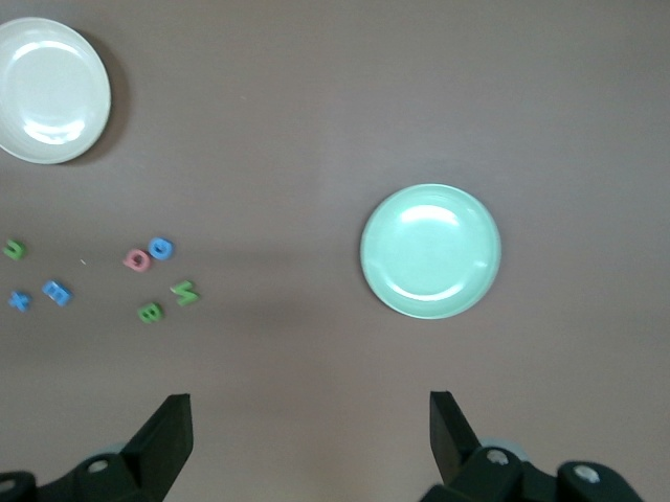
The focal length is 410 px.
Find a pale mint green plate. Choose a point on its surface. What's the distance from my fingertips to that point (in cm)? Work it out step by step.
Where the fingertips would meet: pixel (310, 399), depth ≈ 16.4 cm
Pale mint green plate: pixel (431, 240), depth ≈ 60.6 cm
Forward = object depth − fingertip depth = 60.6 − 16.4 = 44.2 cm
Right of the fingertips ≈ 15.2 cm
Down from the fingertips ≈ -7.9 cm
Straight-line distance = √(forward² + right² + down²) = √(44.2² + 15.2² + (-7.9)²) = 47.4 cm
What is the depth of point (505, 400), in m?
0.63
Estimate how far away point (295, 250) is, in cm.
61.5
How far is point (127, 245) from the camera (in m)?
0.62
